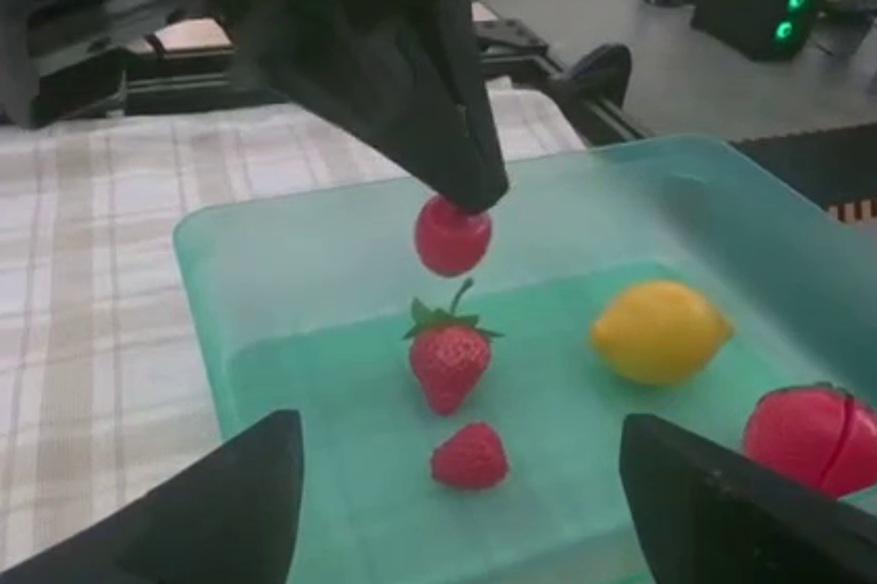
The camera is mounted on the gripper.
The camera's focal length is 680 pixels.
> To drag the yellow lemon away from the centre of the photo, which way should it be pulled, right or left?
Right.
> Suppose this photo were printed on window glass so it reads correctly from indoors. Seen from indoors, is the yellow lemon to the right or left of the red cherry at pixel [452, 231]?
Right.
> If each were laid down on its own shelf, which would need the shorter shelf, the red cherry at pixel [452, 231] or the yellow lemon?
The red cherry.
> If someone subtracted the length of the strawberry at pixel [468, 462] from the length of the yellow lemon and got a positive number, did they make an error?
No.
